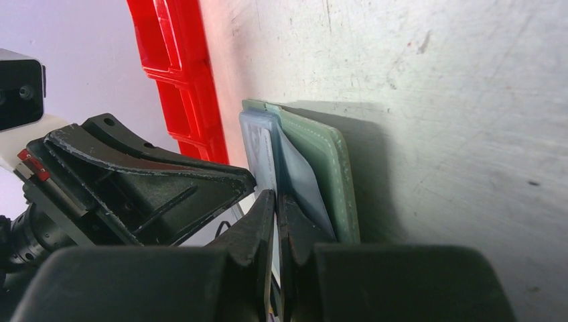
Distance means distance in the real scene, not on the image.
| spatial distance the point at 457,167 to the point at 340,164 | 1.5 in |
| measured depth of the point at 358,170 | 3.5 in |
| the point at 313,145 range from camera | 4.2 in |
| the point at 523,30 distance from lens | 1.5 in |
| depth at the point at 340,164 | 3.4 in |
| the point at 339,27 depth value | 3.0 in |
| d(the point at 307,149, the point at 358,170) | 1.1 in |
